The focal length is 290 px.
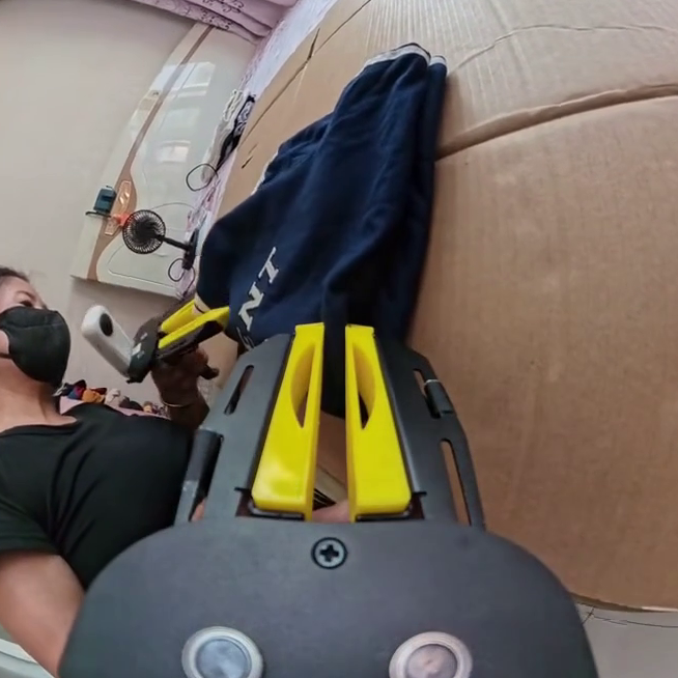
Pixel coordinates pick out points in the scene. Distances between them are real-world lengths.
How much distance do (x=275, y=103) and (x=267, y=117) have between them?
0.163ft

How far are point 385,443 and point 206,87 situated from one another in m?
2.490

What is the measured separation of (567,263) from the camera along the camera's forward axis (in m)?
0.128

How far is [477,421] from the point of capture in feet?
0.538

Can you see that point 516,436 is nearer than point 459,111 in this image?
Yes

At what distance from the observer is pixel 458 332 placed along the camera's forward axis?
7.18 inches

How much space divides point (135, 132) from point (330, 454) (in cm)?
218.1

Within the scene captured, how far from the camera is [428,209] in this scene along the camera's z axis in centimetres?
20.4

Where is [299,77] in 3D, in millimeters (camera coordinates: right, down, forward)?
(-97, -662, 554)

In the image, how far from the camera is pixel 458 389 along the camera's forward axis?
6.98 inches

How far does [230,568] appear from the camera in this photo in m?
0.041

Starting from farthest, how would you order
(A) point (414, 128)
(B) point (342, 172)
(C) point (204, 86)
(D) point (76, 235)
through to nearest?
(C) point (204, 86) → (D) point (76, 235) → (B) point (342, 172) → (A) point (414, 128)

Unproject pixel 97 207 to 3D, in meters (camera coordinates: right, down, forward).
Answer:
(-1.380, -0.740, 1.211)

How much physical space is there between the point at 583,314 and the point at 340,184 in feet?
0.627

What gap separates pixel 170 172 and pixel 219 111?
619 millimetres

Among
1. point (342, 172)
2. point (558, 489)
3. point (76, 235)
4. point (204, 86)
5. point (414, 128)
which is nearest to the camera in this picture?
point (558, 489)

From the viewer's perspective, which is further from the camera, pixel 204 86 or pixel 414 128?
pixel 204 86

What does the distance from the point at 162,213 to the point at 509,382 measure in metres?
1.808

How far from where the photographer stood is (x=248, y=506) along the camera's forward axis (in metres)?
0.060

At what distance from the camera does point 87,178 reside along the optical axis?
3.988 feet

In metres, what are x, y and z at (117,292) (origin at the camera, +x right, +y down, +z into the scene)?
(-1.295, -0.260, 1.395)

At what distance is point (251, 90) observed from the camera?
1.191 meters

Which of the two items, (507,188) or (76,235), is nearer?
(507,188)
